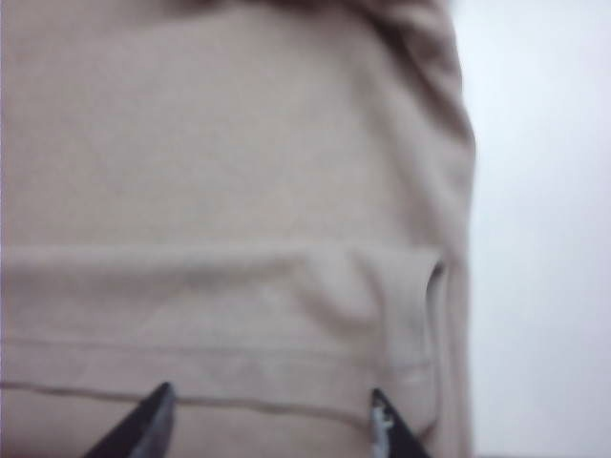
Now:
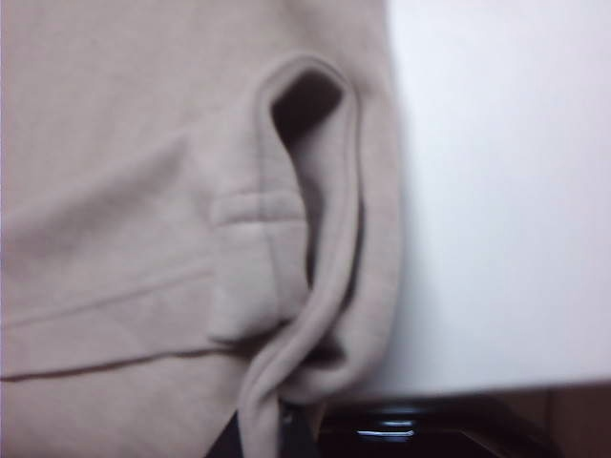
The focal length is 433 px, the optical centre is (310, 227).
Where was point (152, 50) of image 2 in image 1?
[277, 150]
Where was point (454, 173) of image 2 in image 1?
[505, 322]
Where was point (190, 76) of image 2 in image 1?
[311, 186]
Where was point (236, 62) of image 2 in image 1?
[356, 192]
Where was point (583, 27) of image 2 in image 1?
[598, 261]
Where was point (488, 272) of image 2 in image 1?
[515, 390]
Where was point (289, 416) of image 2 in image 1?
on the gripper
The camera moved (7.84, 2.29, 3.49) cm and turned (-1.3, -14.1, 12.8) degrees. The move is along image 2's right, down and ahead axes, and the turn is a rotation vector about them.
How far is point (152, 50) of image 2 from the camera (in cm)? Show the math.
Match in image 1: (277, 150)
Lens distortion: small
With the camera's turn undone = (277, 150) rotated by (1.3, 14.1, -12.8) degrees = (366, 137)
Shift in x = 366 - 152 = 214 px
Pixels from centre = 366 - 310 = 56 px
Depth = (focal length * move right - pixels from centre * move ahead) / shift = (433 * 7.84 - 56 * 3.49) / 214 = (3394.72 - 195.44) / 214 = 3199.28 / 214 = 14.9 cm
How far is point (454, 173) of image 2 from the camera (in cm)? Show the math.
Match in image 1: (505, 322)
Lens distortion: small
With the camera's turn undone = (505, 322) rotated by (1.3, 14.1, -12.8) degrees = (670, 261)
Shift in x = 670 - 454 = 216 px
Pixels from centre = 670 - 310 = 360 px
Depth = (focal length * move right - pixels from centre * move ahead) / shift = (433 * 7.84 - 360 * 3.49) / 216 = (3394.72 - 1256.4) / 216 = 2138.32 / 216 = 9.9 cm
